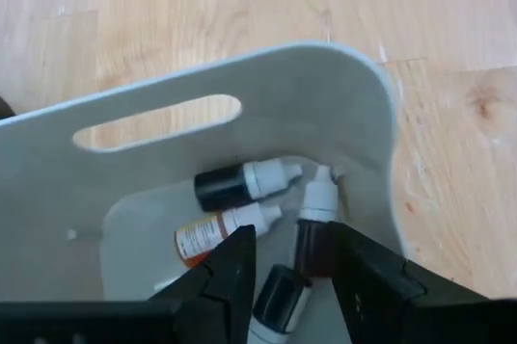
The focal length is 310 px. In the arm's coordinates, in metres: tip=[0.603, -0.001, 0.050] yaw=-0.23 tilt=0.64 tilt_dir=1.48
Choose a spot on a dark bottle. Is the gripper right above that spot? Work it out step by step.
Dark bottle: at (277, 299)
Going straight down, the gripper lands at: (290, 238)
Offset right in the picture ≈ -0.006 m
Offset up in the picture ≈ -0.024 m
Picture right, in the arm's axes = (cos(yaw), sin(yaw)) = (cos(-0.23), sin(-0.23)) = (0.974, -0.228)
Picture up, in the arm's axes = (-sin(yaw), cos(yaw)) = (0.228, 0.974)
Move = offset right × picture right + offset up × picture up = -0.006 × (0.974, -0.228) + (-0.024) × (0.228, 0.974) = (-0.011, -0.022) m
New position = tip + move = (0.603, -0.001) + (-0.011, -0.022) = (0.592, -0.023) m
Length of the move = √((-0.011)² + (-0.022)²) = 0.025 m
Lined up (within 0.02 m)? 0.025 ≥ 0.02, so no
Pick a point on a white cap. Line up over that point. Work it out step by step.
White cap: at (319, 200)
Going straight down, the gripper lands at: (290, 238)
Offset right in the picture ≈ 0.013 m
Offset up in the picture ≈ 0.014 m
Picture right, in the arm's axes = (cos(yaw), sin(yaw)) = (cos(-0.23), sin(-0.23)) = (0.974, -0.228)
Picture up, in the arm's axes = (-sin(yaw), cos(yaw)) = (0.228, 0.974)
Move = offset right × picture right + offset up × picture up = 0.013 × (0.974, -0.228) + 0.014 × (0.228, 0.974) = (0.016, 0.011) m
New position = tip + move = (0.603, -0.001) + (0.016, 0.011) = (0.619, 0.010) m
Length of the move = √(0.016² + 0.011²) = 0.019 m
Already lined up (within 0.02 m)? 0.019 < 0.02, so yes
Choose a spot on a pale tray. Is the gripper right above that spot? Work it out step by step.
Pale tray: at (354, 115)
Going straight down, the gripper lands at: (290, 238)
Offset right in the picture ≈ 0.022 m
Offset up in the picture ≈ 0.036 m
Picture right, in the arm's axes = (cos(yaw), sin(yaw)) = (cos(-0.23), sin(-0.23)) = (0.974, -0.228)
Picture up, in the arm's axes = (-sin(yaw), cos(yaw)) = (0.228, 0.974)
Move = offset right × picture right + offset up × picture up = 0.022 × (0.974, -0.228) + 0.036 × (0.228, 0.974) = (0.030, 0.030) m
New position = tip + move = (0.603, -0.001) + (0.030, 0.030) = (0.633, 0.029) m
Length of the move = √(0.030² + 0.030²) = 0.042 m
Lined up (within 0.02 m)? 0.042 ≥ 0.02, so no
